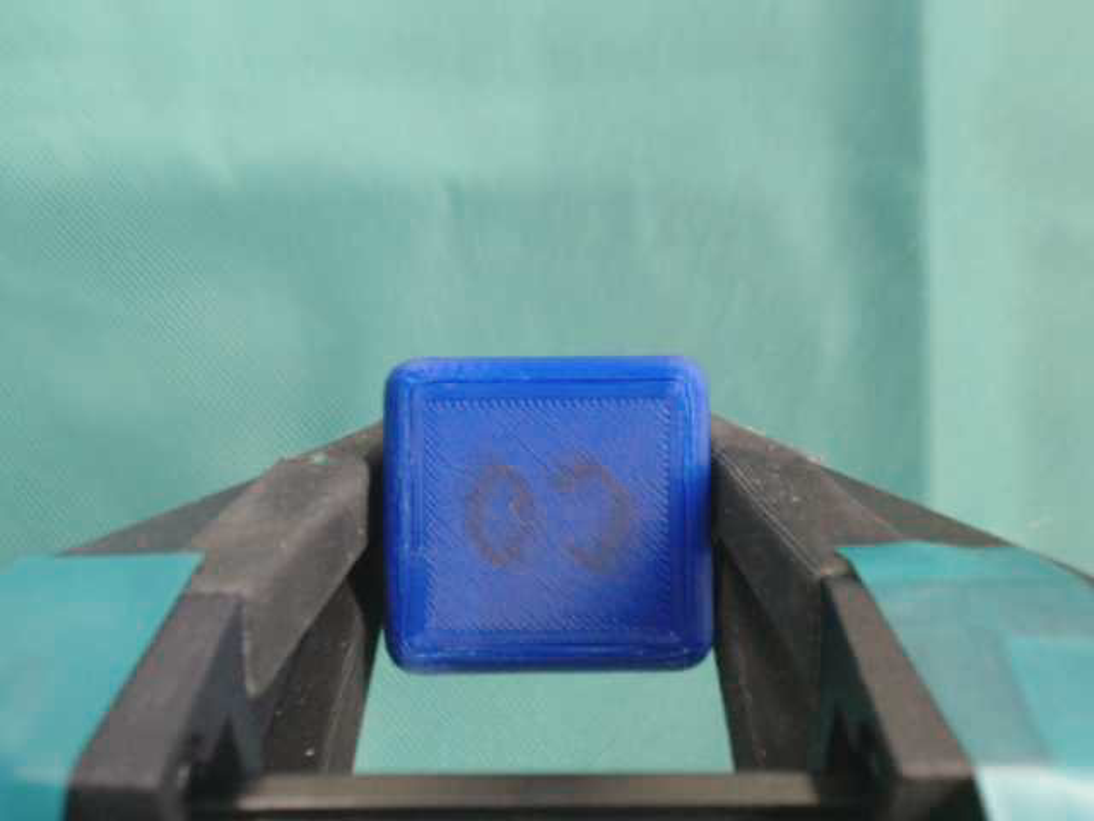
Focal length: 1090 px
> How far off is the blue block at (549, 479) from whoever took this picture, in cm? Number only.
13.1
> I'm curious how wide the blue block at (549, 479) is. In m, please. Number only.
0.039
